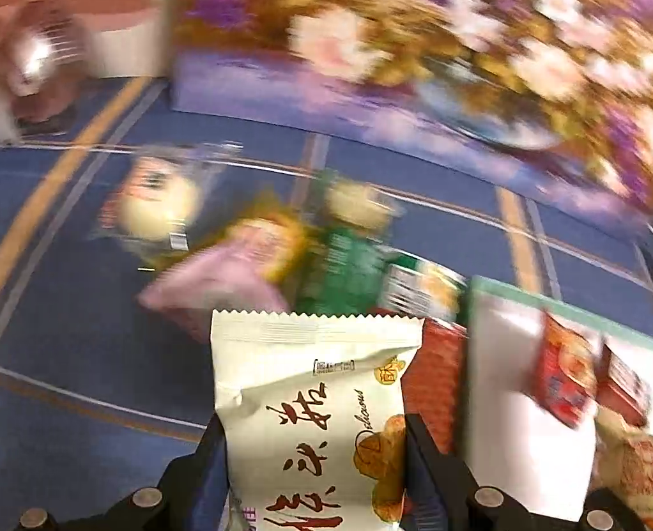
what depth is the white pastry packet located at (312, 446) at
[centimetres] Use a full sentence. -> Along the camera's viewing axis, the white pastry packet located at (312, 446) is 9.8 centimetres out.
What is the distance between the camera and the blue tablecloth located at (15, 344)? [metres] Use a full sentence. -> The blue tablecloth located at (15, 344) lies at roughly 0.202 metres from the camera.
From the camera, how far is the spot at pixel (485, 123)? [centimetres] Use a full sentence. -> The spot at pixel (485, 123) is at a depth of 35.4 centimetres.
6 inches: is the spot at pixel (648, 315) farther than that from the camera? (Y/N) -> Y.
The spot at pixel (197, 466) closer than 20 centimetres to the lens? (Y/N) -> Y.
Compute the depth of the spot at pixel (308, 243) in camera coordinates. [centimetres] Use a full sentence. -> From the viewpoint of this photo, the spot at pixel (308, 243) is 25.9 centimetres away.
